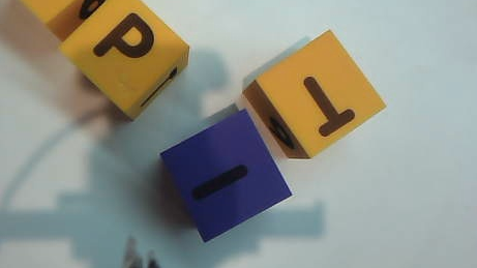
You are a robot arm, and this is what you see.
To grasp the blue block near <228, 178>, what opening width is needed? Roughly is fine. Say it as you would aloud. five centimetres
